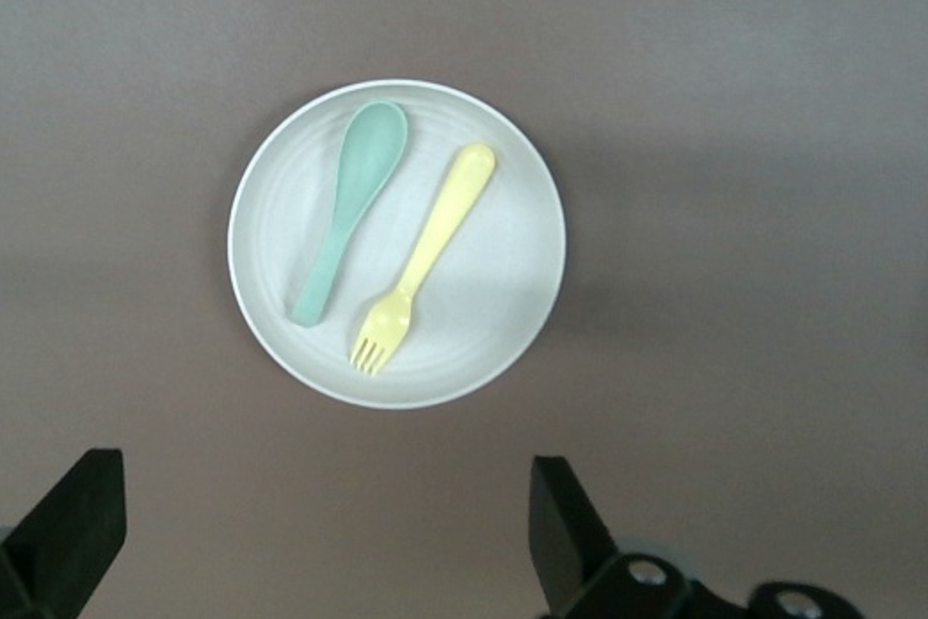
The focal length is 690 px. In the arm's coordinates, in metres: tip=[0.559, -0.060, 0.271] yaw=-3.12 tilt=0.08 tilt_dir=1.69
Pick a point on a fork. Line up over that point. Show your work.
Fork: at (384, 331)
Spot straight below the gripper: (351, 259)
Offset right in the image ≈ 0.020 m
Offset up in the image ≈ -0.044 m
Image right, in the arm's axes = (cos(yaw), sin(yaw)) = (cos(-3.12), sin(-3.12)) = (-1.000, -0.022)
Image up, in the arm's axes = (-sin(yaw), cos(yaw)) = (0.022, -1.000)
Move = offset right × image right + offset up × image up = 0.020 × (-1.000, -0.022) + (-0.044) × (0.022, -1.000) = (-0.021, 0.044) m
Target = tip + move = (0.559, -0.060) + (-0.021, 0.044) = (0.538, -0.016) m
Distance to move = √((-0.021)² + 0.044²) = 0.049 m
Lined up already (within 0.02 m)? 0.049 ≥ 0.02, so no
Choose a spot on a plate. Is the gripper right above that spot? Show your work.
Plate: at (486, 297)
Spot straight below the gripper: (351, 259)
Offset right in the image ≈ 0.084 m
Offset up in the image ≈ -0.027 m
Image right, in the arm's axes = (cos(yaw), sin(yaw)) = (cos(-3.12), sin(-3.12)) = (-1.000, -0.022)
Image up, in the arm's axes = (-sin(yaw), cos(yaw)) = (0.022, -1.000)
Move = offset right × image right + offset up × image up = 0.084 × (-1.000, -0.022) + (-0.027) × (0.022, -1.000) = (-0.085, 0.025) m
Target = tip + move = (0.559, -0.060) + (-0.085, 0.025) = (0.474, -0.035) m
Distance to move = √((-0.085)² + 0.025²) = 0.089 m
Lined up (within 0.02 m)? 0.089 ≥ 0.02, so no
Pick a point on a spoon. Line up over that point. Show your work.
Spoon: at (372, 141)
Spot straight below the gripper: (351, 259)
Offset right in the image ≈ 0.015 m
Offset up in the image ≈ 0.074 m
Image right, in the arm's axes = (cos(yaw), sin(yaw)) = (cos(-3.12), sin(-3.12)) = (-1.000, -0.022)
Image up, in the arm's axes = (-sin(yaw), cos(yaw)) = (0.022, -1.000)
Move = offset right × image right + offset up × image up = 0.015 × (-1.000, -0.022) + 0.074 × (0.022, -1.000) = (-0.013, -0.074) m
Target = tip + move = (0.559, -0.060) + (-0.013, -0.074) = (0.546, -0.134) m
Distance to move = √((-0.013)² + (-0.074)²) = 0.075 m
Lined up already (within 0.02 m)? 0.075 ≥ 0.02, so no
